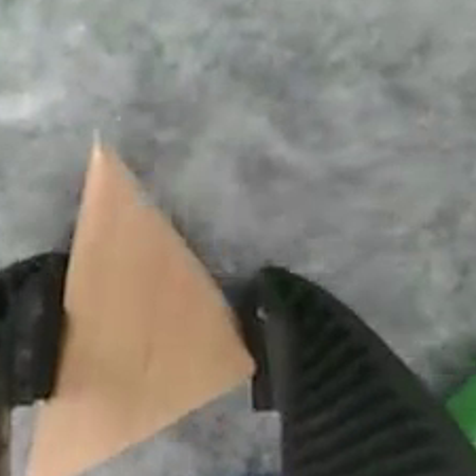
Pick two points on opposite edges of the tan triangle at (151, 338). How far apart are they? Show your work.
Physical span ≈ 2.3 cm
Edges: (66, 322), (252, 359)
Span in pixels = √((252 − 66)² + (359 − 322)²) = 190 px
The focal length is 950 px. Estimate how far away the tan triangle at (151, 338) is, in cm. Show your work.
Distance from the camera = focal length × physical span / span in pixels = 950 × 2.3 / 190 = 11.5 cm
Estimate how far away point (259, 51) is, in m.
0.11
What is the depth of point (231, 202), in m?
0.12
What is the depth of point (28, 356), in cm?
10.6
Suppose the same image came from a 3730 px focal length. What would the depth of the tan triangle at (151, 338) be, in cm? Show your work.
Distance from the camera = focal length × physical span / span in pixels = 3730 × 2.3 / 190 = 45.2 cm
